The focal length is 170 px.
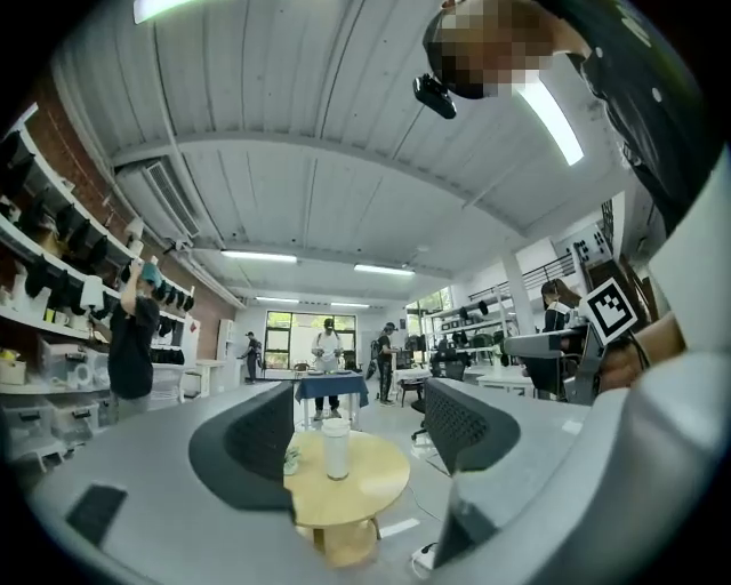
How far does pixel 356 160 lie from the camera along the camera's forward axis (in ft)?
4.527

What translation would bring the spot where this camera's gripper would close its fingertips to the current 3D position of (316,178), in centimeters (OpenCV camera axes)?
(-56.5, -136.5, 160.7)

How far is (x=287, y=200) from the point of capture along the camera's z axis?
1972 mm

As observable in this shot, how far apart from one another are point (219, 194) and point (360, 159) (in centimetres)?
186.1

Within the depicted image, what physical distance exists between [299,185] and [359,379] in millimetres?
2571

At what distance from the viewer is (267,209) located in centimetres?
207.1

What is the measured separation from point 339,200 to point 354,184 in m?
0.318

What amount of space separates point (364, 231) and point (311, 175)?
1.218 meters

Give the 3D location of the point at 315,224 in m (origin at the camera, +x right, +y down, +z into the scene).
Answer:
(-0.762, -1.058, 2.472)

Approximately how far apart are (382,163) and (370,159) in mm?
119

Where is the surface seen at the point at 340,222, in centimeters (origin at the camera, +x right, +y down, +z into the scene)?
(-37.3, -107.2, 245.7)

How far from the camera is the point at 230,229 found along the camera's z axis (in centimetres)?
230.1

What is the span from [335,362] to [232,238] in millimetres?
2847

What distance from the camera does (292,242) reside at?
2871 millimetres

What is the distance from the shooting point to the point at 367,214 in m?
2.314

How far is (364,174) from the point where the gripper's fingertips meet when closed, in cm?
210.7

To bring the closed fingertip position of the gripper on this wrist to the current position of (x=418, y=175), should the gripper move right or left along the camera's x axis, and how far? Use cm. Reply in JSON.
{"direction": "right", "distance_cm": 55.5}

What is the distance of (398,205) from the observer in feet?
7.042

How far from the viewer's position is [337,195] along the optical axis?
1.984 meters

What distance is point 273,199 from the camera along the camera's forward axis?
1.922 m

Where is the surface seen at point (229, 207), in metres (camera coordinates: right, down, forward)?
(-1.906, -1.207, 1.887)
